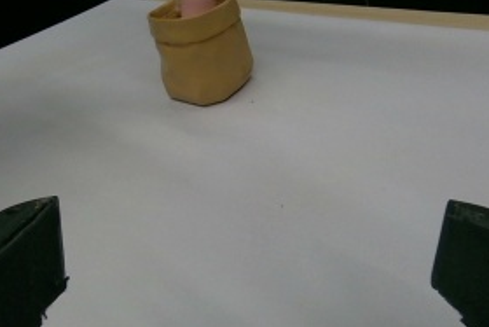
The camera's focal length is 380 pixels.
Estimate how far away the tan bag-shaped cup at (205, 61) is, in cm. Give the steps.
Actual size ≈ 7.1 cm
Edges: (194, 17), (216, 102)
Size in the image = √((216 - 194)² + (102 - 17)²) = 88 px
Depth = focal length · actual size / size in the image = 380 · 7.1 / 88 = 30.7 cm
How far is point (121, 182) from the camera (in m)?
0.271
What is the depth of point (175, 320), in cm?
18.3
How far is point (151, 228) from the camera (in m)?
0.233
